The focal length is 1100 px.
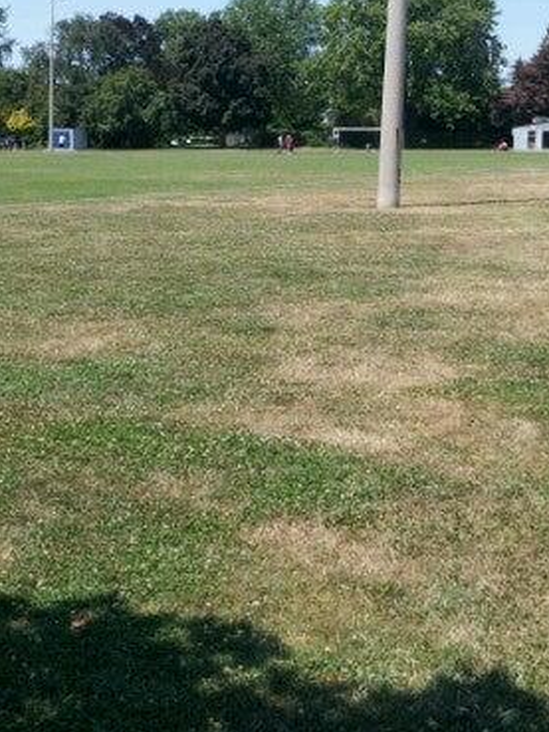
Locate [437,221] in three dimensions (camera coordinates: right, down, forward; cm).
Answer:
(336, -299, 2258)

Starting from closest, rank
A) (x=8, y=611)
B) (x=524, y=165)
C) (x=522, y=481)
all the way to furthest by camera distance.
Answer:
1. (x=8, y=611)
2. (x=522, y=481)
3. (x=524, y=165)

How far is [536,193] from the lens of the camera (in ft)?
107

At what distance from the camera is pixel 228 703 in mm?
4222

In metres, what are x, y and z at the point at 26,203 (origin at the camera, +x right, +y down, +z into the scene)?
(-6.12, -4.01, 26.95)

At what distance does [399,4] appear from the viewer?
23644mm

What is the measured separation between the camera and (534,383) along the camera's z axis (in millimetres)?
8960

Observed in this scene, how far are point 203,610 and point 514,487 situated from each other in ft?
7.86

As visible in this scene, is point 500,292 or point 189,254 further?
point 189,254

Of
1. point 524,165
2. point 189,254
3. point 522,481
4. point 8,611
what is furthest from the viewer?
point 524,165

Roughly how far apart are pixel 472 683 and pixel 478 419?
3736 millimetres

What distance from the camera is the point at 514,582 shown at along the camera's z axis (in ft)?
17.4

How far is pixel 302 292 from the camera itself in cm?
1320

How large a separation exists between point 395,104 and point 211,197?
7.42 metres

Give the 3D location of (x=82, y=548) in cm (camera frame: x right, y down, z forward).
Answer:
(-96, 90, 560)

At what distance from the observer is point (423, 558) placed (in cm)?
554

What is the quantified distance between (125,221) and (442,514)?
55.5 ft

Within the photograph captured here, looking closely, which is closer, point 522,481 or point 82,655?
point 82,655

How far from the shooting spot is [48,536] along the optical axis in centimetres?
574

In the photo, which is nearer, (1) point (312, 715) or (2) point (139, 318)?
(1) point (312, 715)

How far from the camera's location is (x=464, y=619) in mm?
4922

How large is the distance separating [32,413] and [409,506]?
9.90ft

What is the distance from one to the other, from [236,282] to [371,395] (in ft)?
18.5
